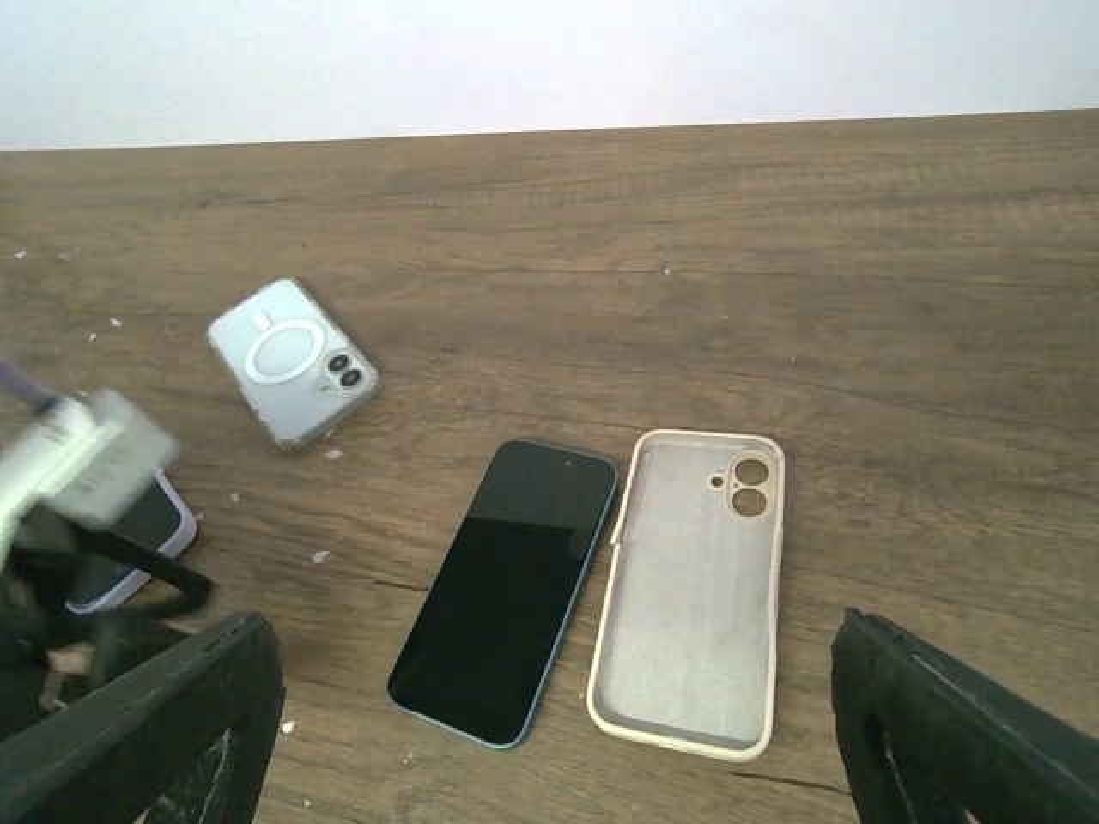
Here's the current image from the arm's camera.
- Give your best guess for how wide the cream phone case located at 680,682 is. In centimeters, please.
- About 7.5 centimeters.
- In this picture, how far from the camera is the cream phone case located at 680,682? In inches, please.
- It's 11.3 inches away.
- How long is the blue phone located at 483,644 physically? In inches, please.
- It measures roughly 5.8 inches.
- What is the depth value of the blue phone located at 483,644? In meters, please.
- About 0.312 meters from the camera.
